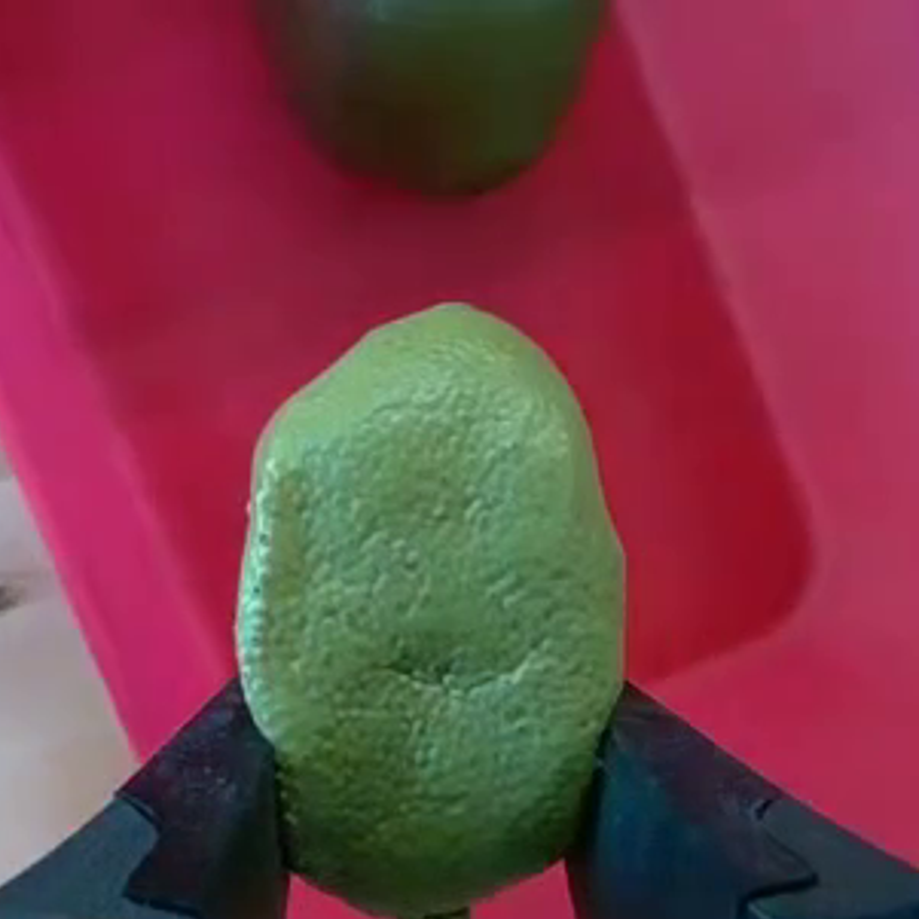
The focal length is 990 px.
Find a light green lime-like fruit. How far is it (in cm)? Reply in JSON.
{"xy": [428, 615], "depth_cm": 8.8}
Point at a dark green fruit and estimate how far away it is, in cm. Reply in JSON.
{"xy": [435, 74], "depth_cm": 13.6}
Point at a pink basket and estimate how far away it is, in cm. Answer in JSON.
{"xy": [807, 254], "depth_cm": 17.9}
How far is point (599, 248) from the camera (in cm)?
17.2
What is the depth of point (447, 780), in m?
0.09
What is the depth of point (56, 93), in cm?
15.9
